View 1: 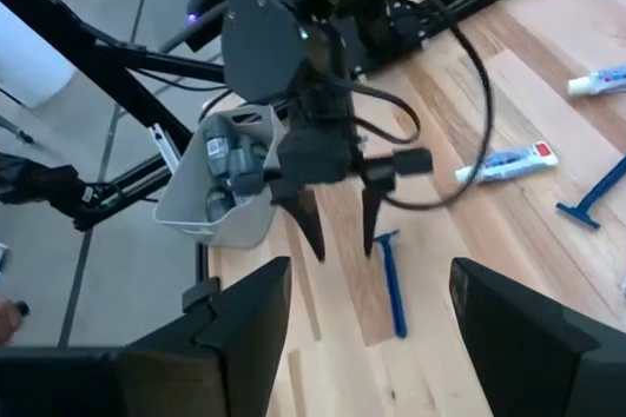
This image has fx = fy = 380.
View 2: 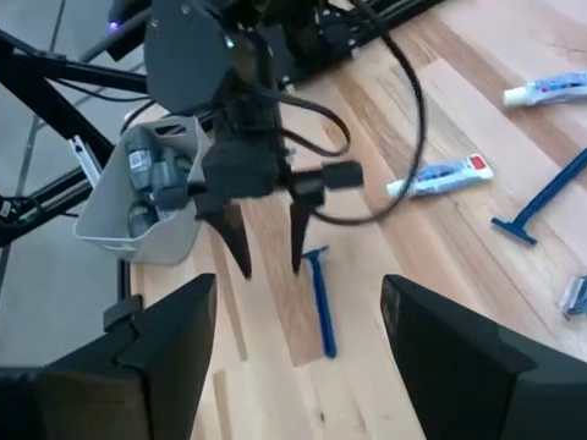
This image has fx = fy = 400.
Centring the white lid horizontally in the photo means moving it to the left.
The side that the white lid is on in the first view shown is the right.
